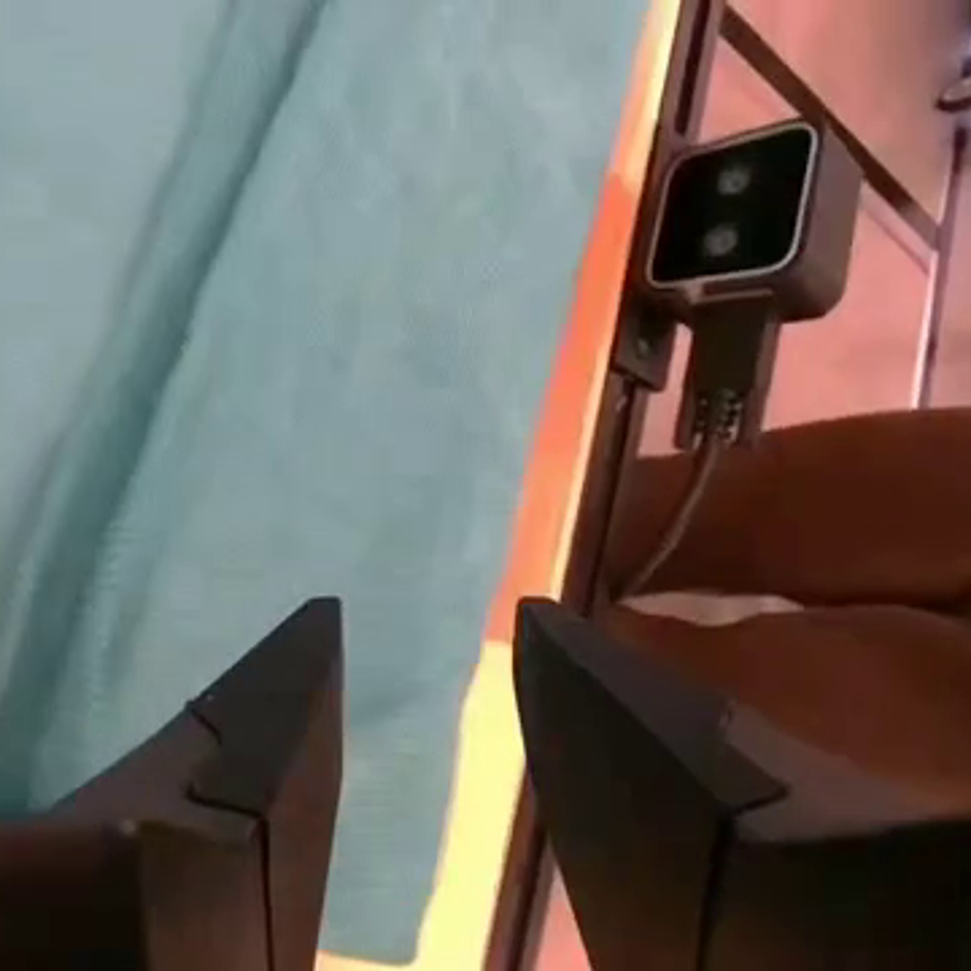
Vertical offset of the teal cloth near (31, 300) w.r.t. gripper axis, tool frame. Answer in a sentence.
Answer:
Nudge it 0.034 m up.
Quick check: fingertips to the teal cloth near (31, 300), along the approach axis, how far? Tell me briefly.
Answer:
Something like 0.068 m.
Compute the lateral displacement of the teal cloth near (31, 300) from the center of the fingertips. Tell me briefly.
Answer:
About 0.071 m to the left, I think.
